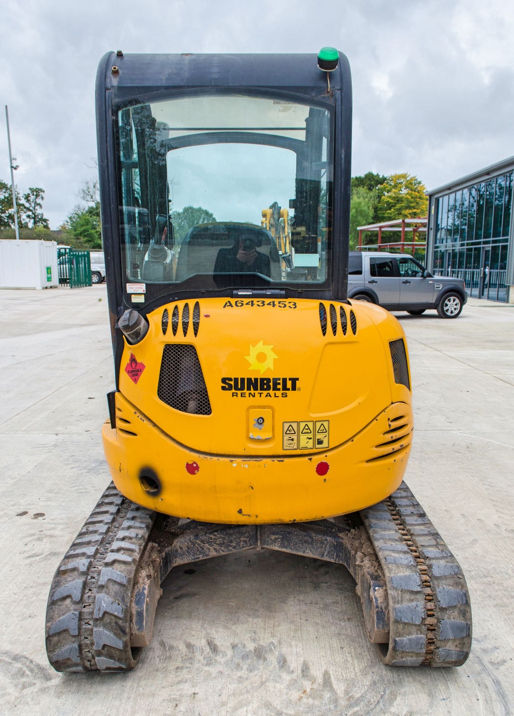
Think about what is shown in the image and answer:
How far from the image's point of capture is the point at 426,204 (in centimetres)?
7456

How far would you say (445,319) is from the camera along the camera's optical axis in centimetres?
1608

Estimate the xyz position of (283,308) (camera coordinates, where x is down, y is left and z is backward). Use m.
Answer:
(-0.23, -0.12, -2.70)

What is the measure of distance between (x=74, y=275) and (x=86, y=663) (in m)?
30.2

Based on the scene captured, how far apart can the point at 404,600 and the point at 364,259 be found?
45.4ft

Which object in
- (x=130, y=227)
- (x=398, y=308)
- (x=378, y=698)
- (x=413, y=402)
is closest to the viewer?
(x=378, y=698)

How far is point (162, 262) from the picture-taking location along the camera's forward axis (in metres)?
3.07

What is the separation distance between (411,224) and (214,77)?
143ft

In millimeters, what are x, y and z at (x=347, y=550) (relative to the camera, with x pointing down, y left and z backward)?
(972, -455, -2914)

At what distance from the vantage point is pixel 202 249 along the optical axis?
120 inches

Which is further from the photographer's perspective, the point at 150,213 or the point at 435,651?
the point at 150,213

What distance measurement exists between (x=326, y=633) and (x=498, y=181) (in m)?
25.3

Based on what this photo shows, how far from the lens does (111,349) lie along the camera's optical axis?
10430mm

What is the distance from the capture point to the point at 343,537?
294 centimetres

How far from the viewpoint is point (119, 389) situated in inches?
111

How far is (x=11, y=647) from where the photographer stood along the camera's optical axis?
279 cm

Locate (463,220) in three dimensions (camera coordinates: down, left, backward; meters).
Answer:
(-6.63, -9.99, -27.88)

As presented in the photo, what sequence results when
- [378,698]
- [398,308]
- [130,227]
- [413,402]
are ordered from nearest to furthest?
[378,698]
[130,227]
[413,402]
[398,308]

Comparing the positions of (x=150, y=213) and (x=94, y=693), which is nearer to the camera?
(x=94, y=693)

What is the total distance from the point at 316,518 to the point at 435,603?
62 centimetres

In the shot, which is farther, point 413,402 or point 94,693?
point 413,402

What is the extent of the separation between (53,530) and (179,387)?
1.99 m

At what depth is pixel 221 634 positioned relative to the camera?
9.43ft
